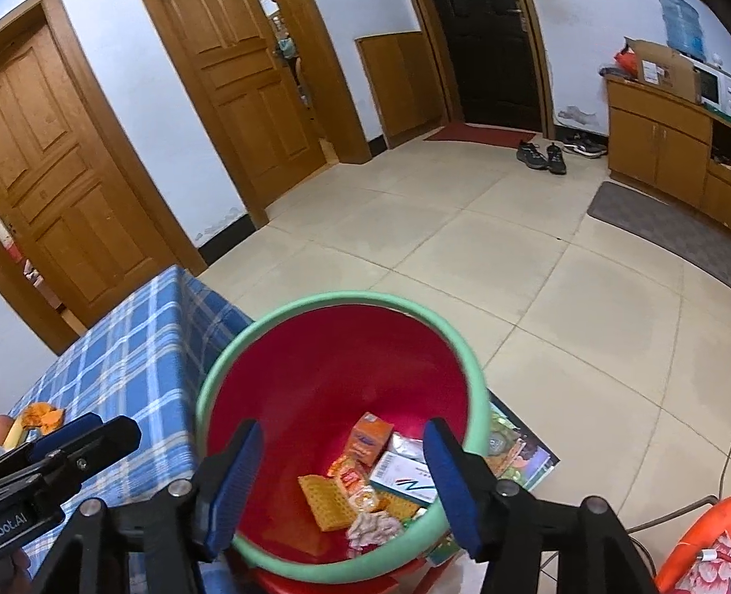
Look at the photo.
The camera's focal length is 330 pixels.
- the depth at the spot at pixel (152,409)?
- 233 millimeters.
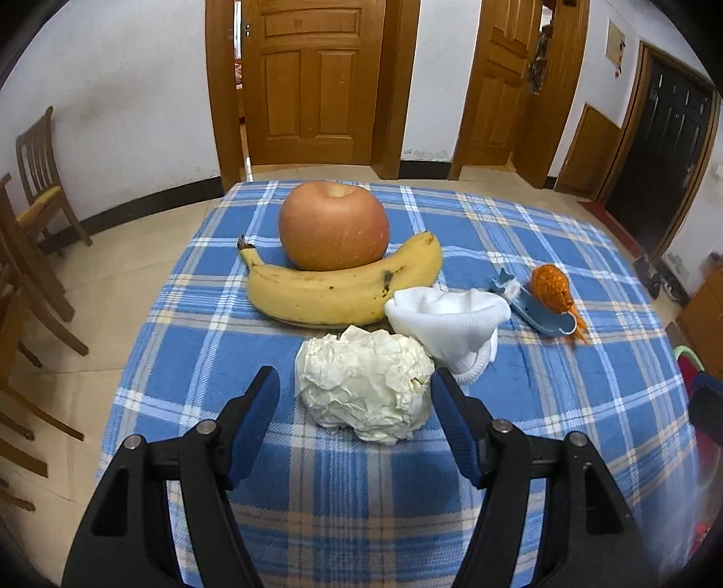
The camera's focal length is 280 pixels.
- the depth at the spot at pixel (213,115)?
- 969 millimeters.
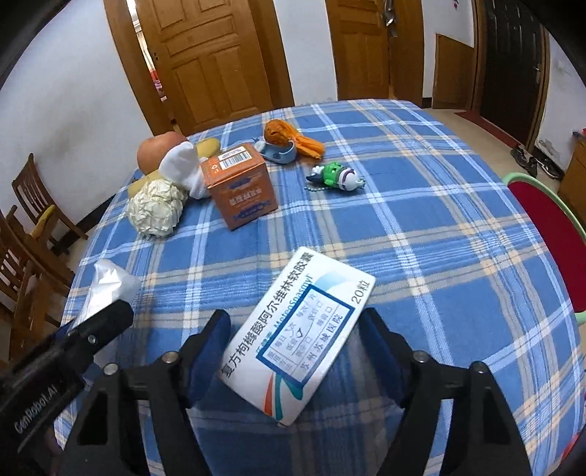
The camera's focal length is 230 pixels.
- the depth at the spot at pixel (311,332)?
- 102 millimeters.
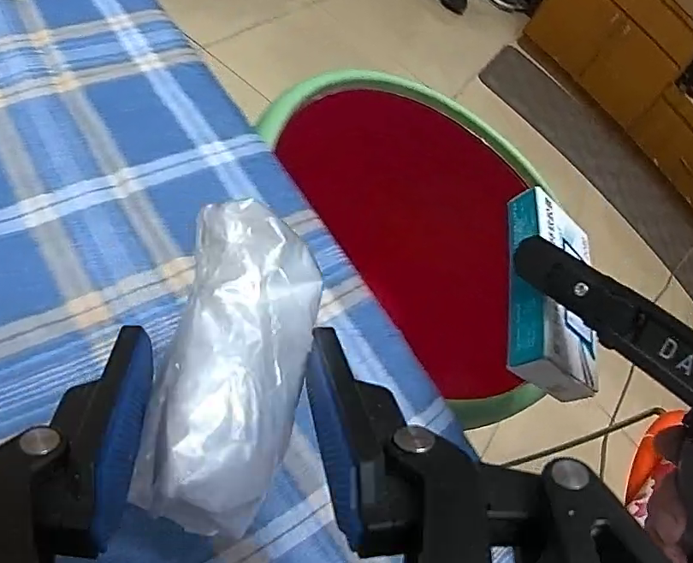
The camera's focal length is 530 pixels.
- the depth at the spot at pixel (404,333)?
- 537 millimeters.
